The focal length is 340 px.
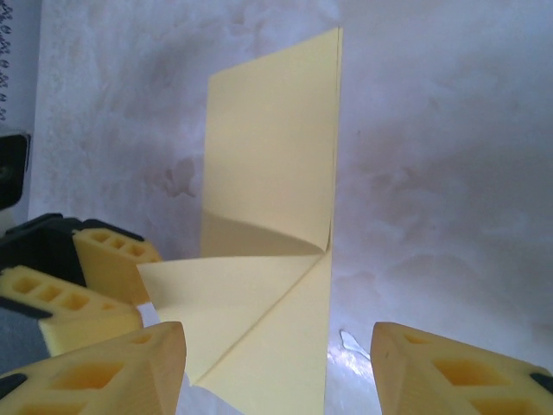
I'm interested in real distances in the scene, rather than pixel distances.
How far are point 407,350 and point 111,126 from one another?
34.8 cm

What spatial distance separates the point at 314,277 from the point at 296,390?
0.055 m

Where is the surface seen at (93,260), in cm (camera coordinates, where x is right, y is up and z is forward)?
(-10.6, -2.9, 19.5)

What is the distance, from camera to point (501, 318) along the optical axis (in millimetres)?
105

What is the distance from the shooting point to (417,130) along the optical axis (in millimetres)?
125

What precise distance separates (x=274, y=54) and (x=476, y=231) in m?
0.131

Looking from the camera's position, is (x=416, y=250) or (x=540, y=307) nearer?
(x=540, y=307)

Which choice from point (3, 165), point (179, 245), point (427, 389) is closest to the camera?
point (427, 389)

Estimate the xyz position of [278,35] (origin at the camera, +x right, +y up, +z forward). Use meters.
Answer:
(0.001, 0.092, 0.177)

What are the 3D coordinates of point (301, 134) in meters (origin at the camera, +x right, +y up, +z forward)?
(0.012, 0.037, 0.163)

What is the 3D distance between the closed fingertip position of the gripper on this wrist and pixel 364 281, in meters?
0.057

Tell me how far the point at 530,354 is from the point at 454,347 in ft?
0.150

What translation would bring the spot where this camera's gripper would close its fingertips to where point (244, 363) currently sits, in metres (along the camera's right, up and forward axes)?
(-0.018, -0.048, 0.093)

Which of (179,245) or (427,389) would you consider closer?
(427,389)

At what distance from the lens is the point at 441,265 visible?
117mm

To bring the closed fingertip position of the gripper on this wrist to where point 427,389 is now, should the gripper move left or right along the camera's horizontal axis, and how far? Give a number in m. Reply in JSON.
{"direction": "right", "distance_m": 0.027}

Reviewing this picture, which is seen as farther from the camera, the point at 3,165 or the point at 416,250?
the point at 3,165

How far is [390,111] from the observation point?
132 mm

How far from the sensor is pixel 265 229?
17.8cm

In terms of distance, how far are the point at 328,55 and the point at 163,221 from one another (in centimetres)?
16.8

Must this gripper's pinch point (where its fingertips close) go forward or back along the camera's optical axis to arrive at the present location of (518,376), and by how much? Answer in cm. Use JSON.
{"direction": "back", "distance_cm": 3.0}

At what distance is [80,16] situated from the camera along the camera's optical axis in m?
0.423

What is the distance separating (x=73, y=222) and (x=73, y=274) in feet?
0.103

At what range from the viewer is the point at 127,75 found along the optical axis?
0.313 metres

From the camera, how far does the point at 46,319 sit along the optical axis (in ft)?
0.448

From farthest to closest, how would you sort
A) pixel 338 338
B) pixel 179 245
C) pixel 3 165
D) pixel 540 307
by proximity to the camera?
pixel 179 245
pixel 3 165
pixel 338 338
pixel 540 307

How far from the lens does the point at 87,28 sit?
402 millimetres
